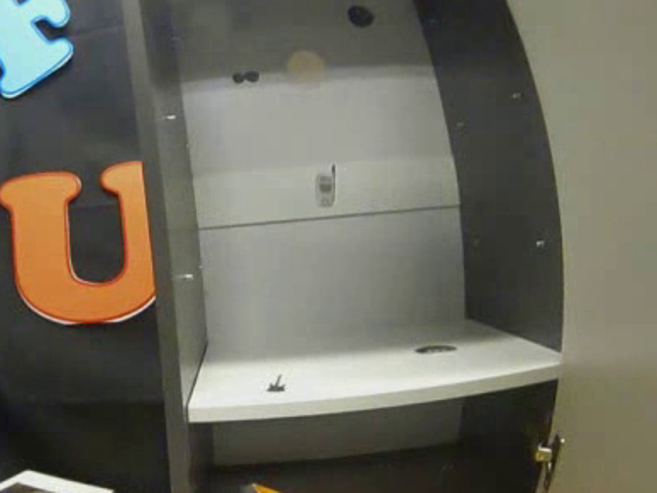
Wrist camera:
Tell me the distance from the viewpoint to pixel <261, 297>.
Maybe 0.667m.
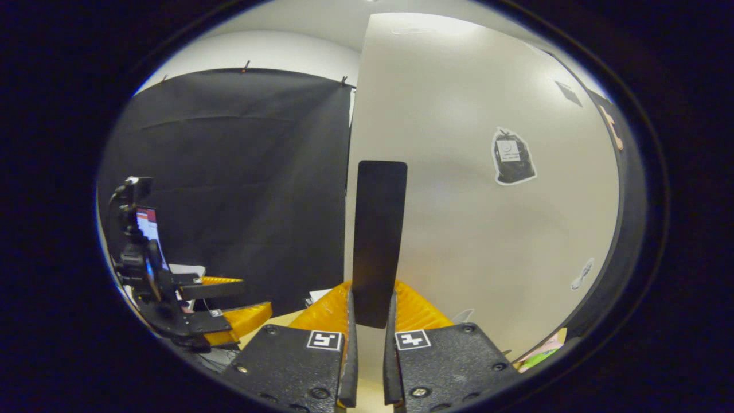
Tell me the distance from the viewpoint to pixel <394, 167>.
Maybe 0.117m.
